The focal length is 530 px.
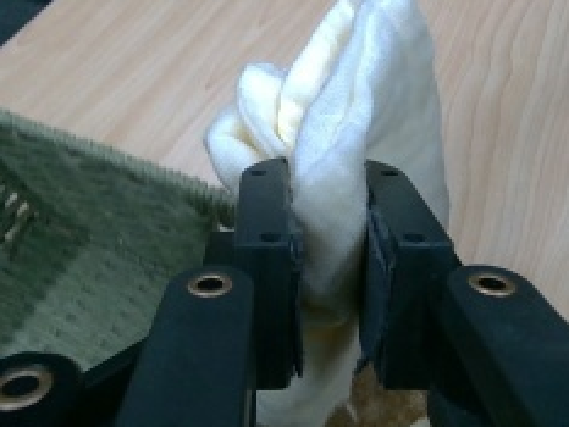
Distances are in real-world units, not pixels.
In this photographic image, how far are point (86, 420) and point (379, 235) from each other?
0.052 meters

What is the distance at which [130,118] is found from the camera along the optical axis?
0.372 m

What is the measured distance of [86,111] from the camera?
38.0cm

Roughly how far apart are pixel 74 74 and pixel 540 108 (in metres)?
0.336

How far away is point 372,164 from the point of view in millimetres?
112

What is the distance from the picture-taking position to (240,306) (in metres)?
0.071

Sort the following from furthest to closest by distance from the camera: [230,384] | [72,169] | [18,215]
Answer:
[18,215], [72,169], [230,384]

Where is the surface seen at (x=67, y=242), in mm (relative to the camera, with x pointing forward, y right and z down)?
(312, -129, 17)

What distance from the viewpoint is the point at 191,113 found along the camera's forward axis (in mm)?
371

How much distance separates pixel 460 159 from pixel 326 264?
0.259 meters

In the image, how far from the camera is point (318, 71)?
4.60 inches

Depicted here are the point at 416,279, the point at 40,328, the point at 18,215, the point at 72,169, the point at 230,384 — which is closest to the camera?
the point at 230,384

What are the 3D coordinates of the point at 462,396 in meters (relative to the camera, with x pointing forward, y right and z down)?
(0.074, 0.025, 0.026)

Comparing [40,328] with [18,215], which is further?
[18,215]

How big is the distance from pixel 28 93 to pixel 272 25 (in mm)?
193

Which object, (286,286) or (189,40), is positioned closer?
(286,286)

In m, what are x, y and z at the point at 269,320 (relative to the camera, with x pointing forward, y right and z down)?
(0.084, -0.002, 0.017)

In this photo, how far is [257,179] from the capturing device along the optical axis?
101mm

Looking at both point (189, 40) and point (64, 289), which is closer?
point (64, 289)

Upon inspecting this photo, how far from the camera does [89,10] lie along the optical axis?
1.460 feet

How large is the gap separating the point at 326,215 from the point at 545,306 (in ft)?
0.128

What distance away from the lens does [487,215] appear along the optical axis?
30.8cm

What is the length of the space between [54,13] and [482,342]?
18.85 inches
